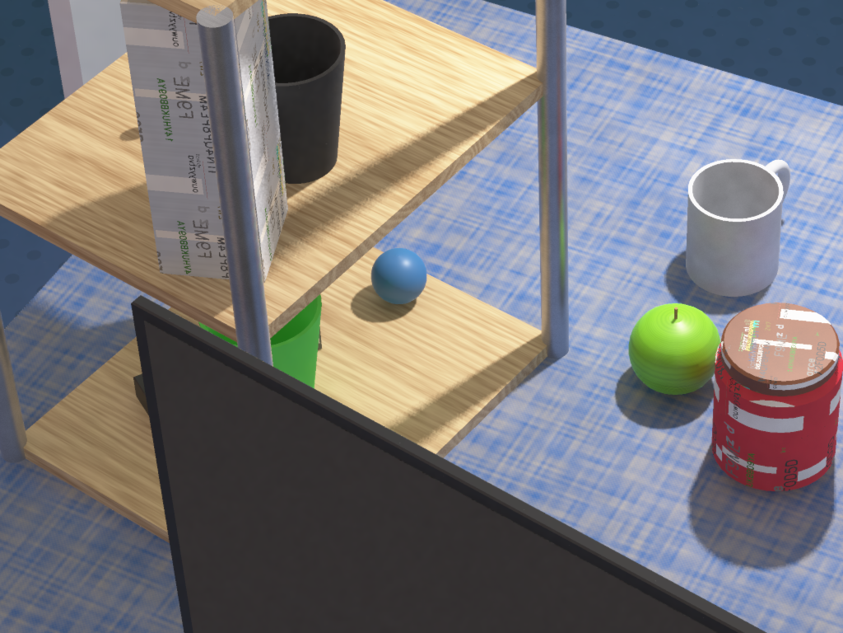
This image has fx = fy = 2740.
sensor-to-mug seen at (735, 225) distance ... 6.7 feet
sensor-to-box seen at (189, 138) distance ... 5.5 feet
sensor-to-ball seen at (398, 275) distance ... 6.8 feet
